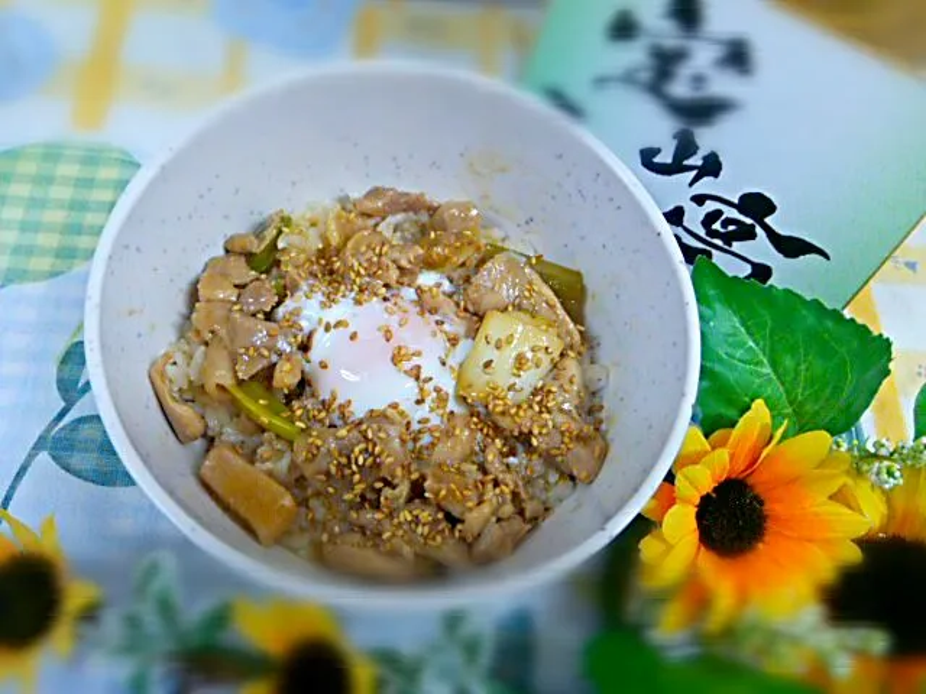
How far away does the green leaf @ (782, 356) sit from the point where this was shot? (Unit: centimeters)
38.5
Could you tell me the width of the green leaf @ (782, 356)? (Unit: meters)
0.053
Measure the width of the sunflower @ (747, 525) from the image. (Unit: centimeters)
6.4
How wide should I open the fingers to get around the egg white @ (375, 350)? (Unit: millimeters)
53
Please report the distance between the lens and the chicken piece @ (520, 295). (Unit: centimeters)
40.2
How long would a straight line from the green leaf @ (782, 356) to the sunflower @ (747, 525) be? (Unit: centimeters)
5.3
